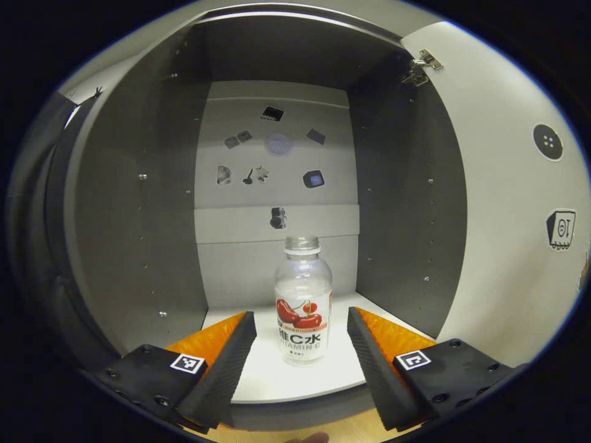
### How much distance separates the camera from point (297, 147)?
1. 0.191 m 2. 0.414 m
2

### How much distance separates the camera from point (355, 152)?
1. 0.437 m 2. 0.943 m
1

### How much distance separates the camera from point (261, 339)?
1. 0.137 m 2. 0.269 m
2

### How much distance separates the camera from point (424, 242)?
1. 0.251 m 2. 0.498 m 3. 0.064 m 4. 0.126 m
1

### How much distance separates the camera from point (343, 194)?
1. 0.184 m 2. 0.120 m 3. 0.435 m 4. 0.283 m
3

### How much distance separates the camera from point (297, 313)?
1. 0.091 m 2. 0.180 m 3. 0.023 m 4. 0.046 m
2

